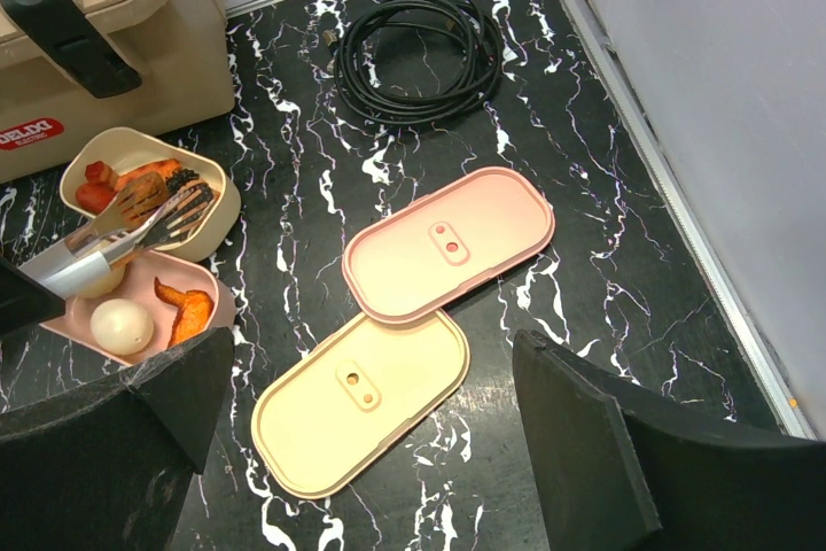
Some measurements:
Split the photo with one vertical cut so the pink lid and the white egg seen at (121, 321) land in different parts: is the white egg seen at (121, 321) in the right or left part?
left
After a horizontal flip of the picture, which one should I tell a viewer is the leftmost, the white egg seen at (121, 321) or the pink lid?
the pink lid
